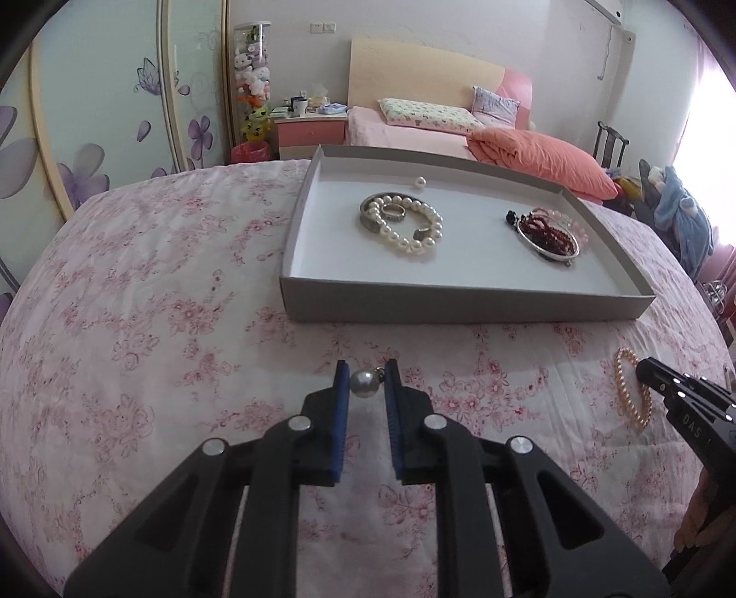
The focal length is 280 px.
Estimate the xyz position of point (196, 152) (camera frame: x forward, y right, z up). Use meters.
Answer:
(1.236, -0.975, 0.843)

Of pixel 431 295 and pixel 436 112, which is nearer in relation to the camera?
pixel 431 295

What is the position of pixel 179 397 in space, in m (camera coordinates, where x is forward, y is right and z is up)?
(0.121, -0.100, -0.052)

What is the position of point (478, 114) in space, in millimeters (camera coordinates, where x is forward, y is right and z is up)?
(1651, 827, 1381)

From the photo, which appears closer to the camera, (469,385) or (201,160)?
(469,385)

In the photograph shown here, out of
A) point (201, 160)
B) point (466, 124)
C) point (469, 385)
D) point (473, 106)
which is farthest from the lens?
point (473, 106)

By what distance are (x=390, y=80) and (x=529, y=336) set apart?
6.897 feet

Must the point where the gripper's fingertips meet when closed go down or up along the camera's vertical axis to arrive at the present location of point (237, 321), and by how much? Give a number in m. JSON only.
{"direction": "up", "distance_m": 0.022}

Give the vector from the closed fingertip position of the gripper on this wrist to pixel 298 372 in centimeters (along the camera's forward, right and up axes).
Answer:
(1.0, -3.5, -0.3)

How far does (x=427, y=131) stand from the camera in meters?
1.429

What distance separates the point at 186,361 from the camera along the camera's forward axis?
5.33 inches

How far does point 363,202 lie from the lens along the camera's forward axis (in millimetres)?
235

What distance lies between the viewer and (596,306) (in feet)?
0.528

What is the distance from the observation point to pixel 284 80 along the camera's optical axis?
1.510 metres

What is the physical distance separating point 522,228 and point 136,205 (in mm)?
440

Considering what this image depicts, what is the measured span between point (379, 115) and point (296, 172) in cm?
169.0

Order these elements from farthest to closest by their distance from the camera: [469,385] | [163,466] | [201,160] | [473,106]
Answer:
[473,106] > [201,160] > [469,385] > [163,466]

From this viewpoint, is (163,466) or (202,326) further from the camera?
(202,326)

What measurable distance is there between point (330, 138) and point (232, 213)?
170.0cm

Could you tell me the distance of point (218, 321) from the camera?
15.6cm

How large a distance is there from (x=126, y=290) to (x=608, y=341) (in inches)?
15.48

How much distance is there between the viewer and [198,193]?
0.257 m

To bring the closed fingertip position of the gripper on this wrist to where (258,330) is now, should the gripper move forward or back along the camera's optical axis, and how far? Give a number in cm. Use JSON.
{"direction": "forward", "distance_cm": 2.5}

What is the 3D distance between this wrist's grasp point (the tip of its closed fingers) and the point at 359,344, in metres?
0.028

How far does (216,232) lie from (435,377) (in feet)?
0.673

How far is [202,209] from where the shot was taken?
235 mm

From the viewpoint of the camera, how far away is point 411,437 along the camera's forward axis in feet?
0.228
